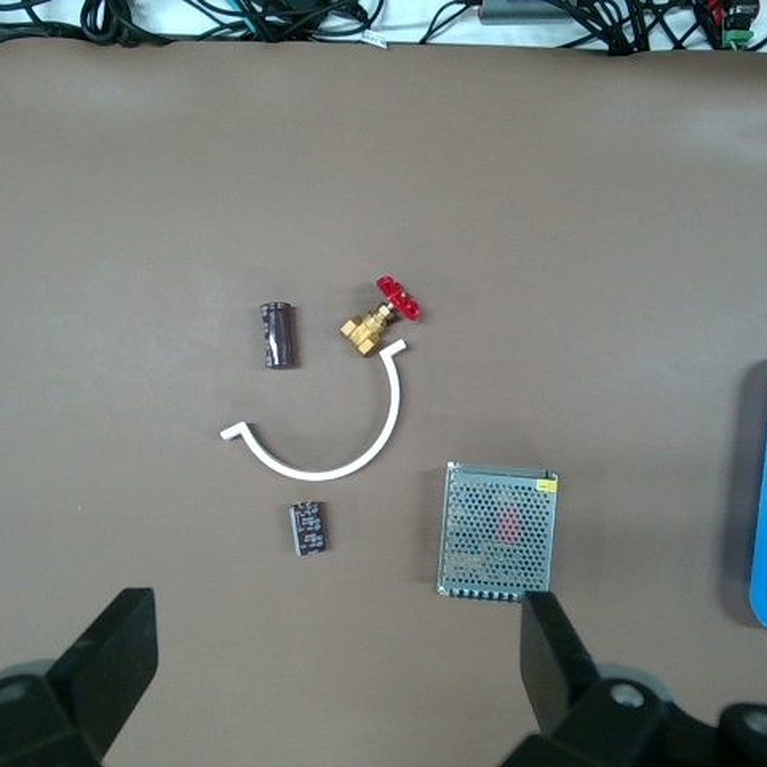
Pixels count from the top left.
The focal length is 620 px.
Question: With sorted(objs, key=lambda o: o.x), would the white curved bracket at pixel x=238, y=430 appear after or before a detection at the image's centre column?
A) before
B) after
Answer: A)

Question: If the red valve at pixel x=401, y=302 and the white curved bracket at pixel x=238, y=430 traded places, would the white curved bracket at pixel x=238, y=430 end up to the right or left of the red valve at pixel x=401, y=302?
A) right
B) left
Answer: A)

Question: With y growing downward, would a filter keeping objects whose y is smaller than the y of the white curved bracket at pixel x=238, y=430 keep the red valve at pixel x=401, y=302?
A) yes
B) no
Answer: A)

